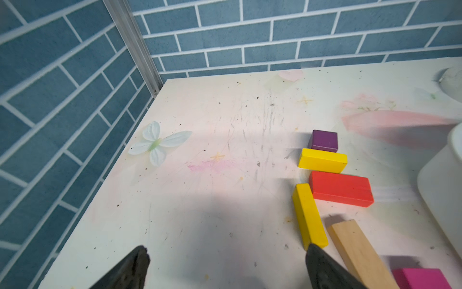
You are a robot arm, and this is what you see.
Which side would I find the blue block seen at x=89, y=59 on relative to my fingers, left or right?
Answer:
Left
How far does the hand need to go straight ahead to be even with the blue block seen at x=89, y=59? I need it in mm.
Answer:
297 mm
